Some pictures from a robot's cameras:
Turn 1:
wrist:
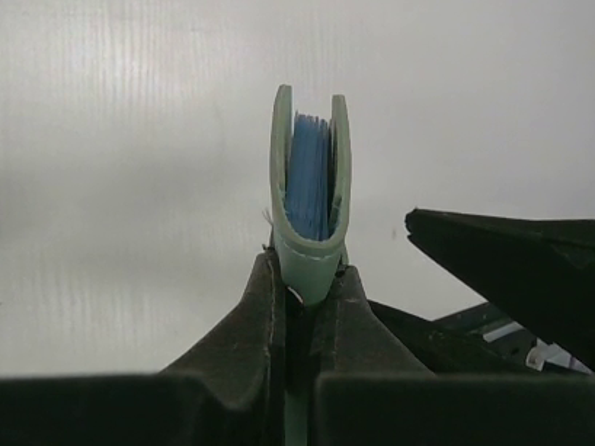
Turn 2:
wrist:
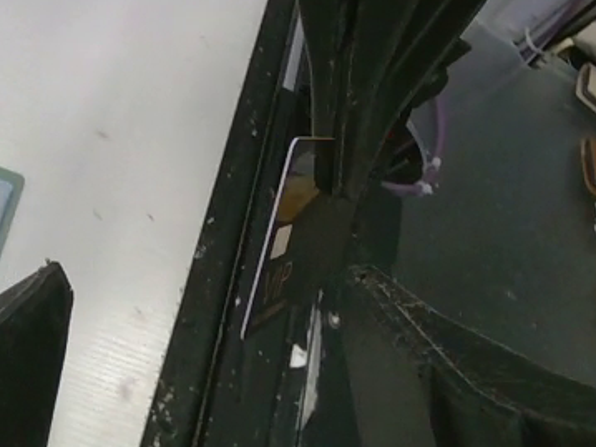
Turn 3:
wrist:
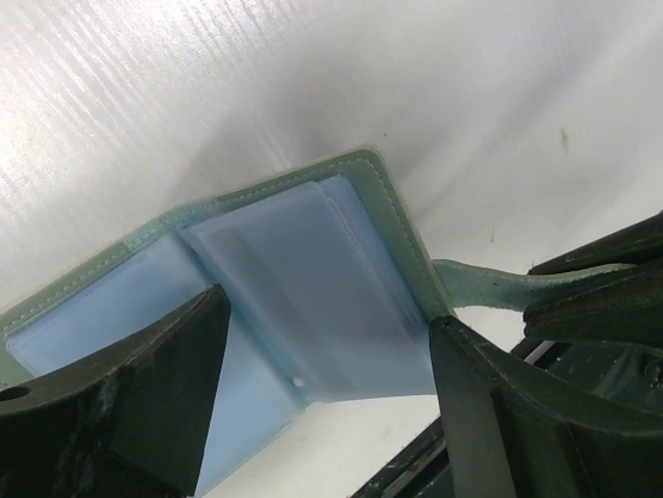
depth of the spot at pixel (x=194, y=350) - 12cm.
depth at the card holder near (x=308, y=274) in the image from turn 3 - 15cm.
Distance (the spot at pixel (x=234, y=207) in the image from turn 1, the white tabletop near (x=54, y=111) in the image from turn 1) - 12cm.
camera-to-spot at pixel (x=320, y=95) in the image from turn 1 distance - 40cm.
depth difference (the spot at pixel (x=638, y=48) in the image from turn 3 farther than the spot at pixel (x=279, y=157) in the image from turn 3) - 6cm.
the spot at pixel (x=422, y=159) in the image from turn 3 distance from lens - 20cm.
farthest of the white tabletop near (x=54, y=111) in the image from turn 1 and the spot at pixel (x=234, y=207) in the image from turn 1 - The spot at pixel (x=234, y=207) in the image from turn 1.
